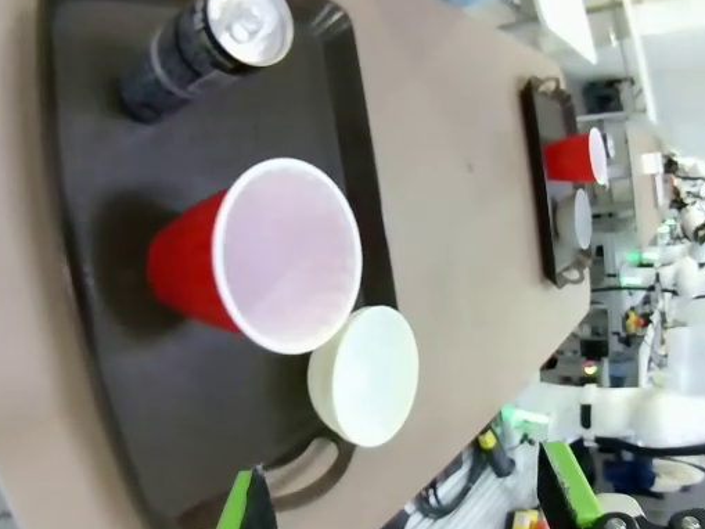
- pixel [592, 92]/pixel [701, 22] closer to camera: pixel [701, 22]
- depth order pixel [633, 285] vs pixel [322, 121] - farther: pixel [633, 285]
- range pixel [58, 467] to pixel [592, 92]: 5.93 m
